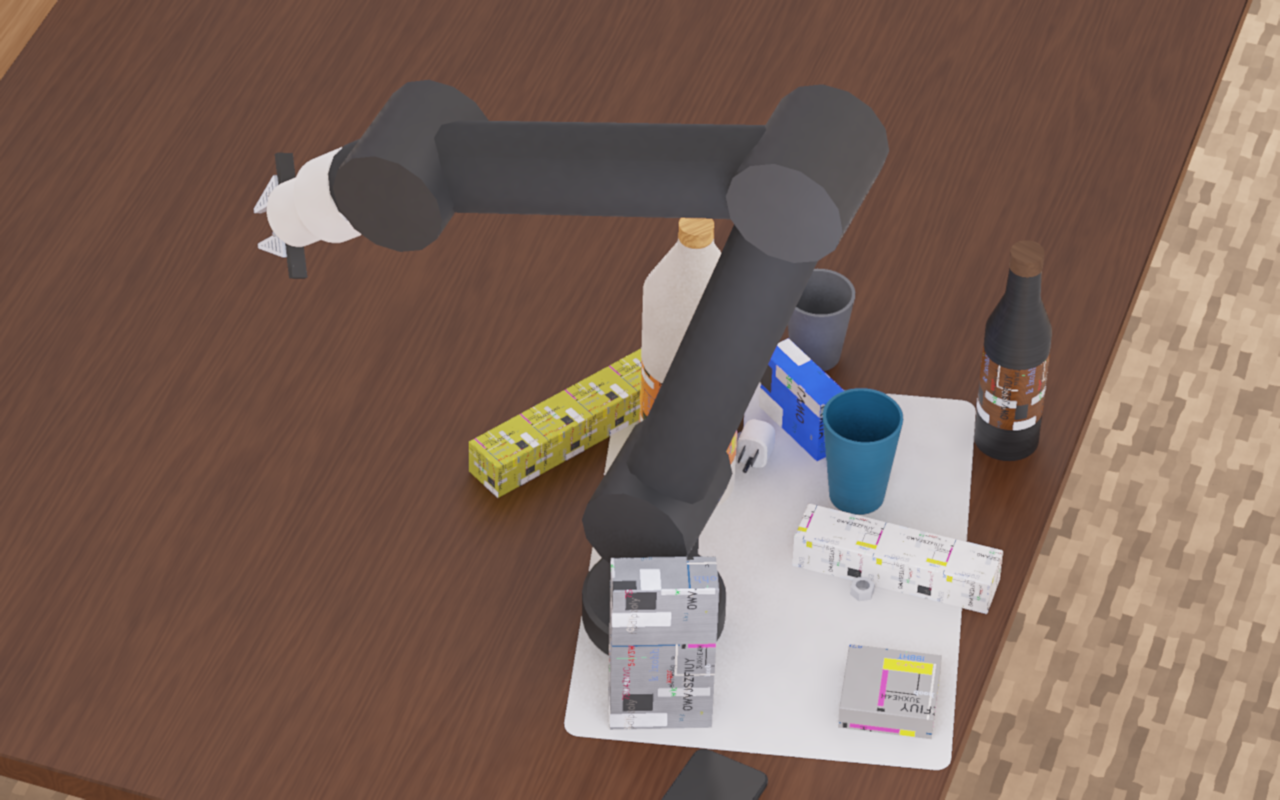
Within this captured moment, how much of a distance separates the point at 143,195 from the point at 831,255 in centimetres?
67.1

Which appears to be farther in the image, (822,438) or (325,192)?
(822,438)

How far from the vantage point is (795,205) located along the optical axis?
10.689 feet

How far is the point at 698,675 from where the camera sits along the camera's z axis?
3.582m

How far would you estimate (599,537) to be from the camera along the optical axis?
11.809 ft

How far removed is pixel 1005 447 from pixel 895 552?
0.626ft

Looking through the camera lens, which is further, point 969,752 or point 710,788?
point 969,752

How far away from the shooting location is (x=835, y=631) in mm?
3715

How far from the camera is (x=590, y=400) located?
3.863m

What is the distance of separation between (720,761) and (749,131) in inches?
23.39

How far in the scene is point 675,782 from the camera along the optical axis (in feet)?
11.728

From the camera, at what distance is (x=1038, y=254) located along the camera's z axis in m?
3.732

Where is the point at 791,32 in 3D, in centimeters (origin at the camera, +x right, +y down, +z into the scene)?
(15.5, -37.5, 431.5)

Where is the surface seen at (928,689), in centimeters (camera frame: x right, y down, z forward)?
(24.8, 24.9, 363.2)

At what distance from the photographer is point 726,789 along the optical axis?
357.0 centimetres

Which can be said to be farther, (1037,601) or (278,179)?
(1037,601)

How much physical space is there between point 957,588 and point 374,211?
26.34 inches
